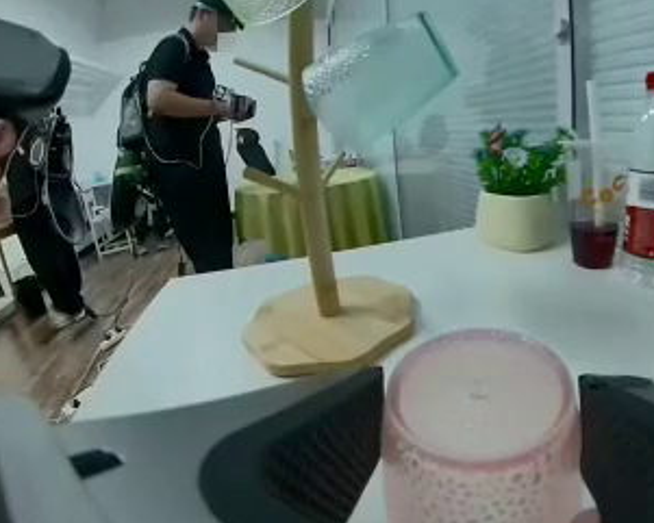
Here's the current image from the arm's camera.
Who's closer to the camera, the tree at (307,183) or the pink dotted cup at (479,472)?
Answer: the pink dotted cup
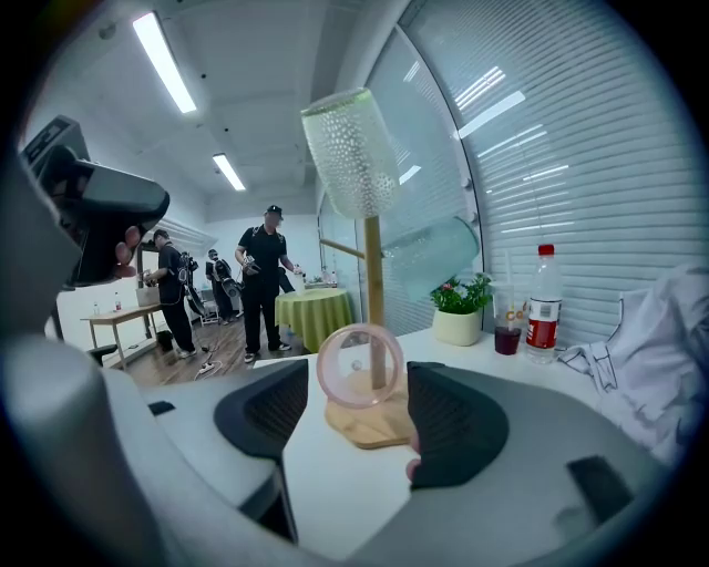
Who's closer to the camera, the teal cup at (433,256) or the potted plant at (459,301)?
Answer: the teal cup
